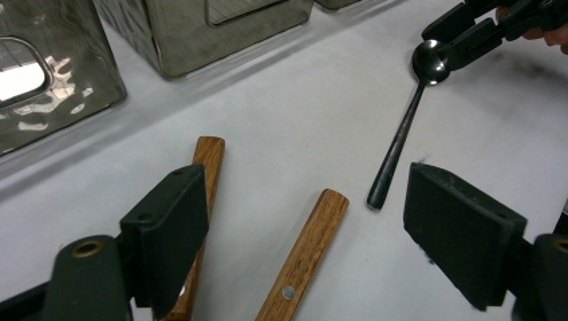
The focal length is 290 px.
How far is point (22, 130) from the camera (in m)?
0.150
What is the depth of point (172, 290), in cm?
7.0
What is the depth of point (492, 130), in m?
0.228
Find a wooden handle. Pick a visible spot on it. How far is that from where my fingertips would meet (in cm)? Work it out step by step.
Where the fingertips would meet: pixel (308, 179), depth ≈ 11.4 cm
Wooden handle: pixel (318, 232), depth ≈ 14.9 cm
Forward = object depth − fingertip depth = 14.9 − 11.4 = 3.5 cm
Right of the fingertips ≈ 0.8 cm
Down from the fingertips ≈ 2.9 cm
Straight-line distance = √(forward² + right² + down²) = √(3.5² + 0.8² + 2.9²) = 4.6 cm
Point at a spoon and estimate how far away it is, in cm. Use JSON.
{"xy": [430, 71], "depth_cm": 24.0}
